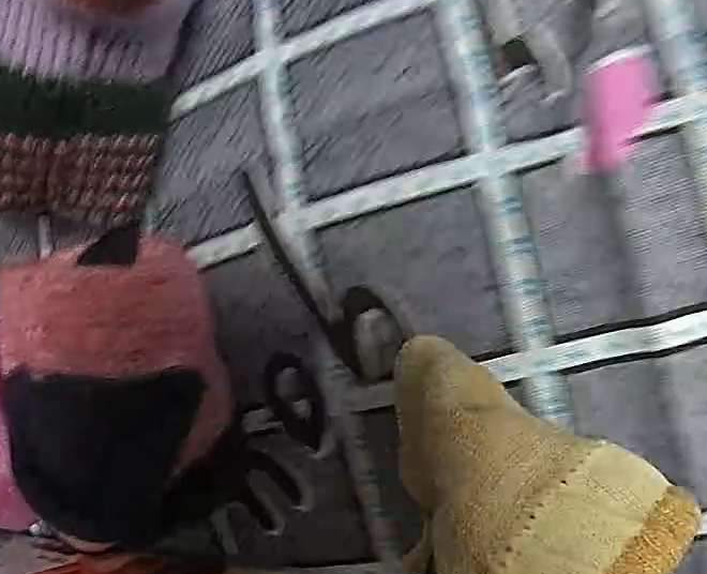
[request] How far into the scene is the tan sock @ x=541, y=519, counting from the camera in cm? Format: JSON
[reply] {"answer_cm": 8.2}
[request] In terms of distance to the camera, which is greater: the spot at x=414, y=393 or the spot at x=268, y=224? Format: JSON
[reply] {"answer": "spot at x=268, y=224"}
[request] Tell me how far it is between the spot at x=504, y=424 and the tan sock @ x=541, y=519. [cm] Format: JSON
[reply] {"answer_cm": 1.6}
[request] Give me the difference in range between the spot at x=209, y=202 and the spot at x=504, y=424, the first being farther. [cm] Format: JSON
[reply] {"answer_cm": 5.8}
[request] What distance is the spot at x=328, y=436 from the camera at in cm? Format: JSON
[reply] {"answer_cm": 14.0}
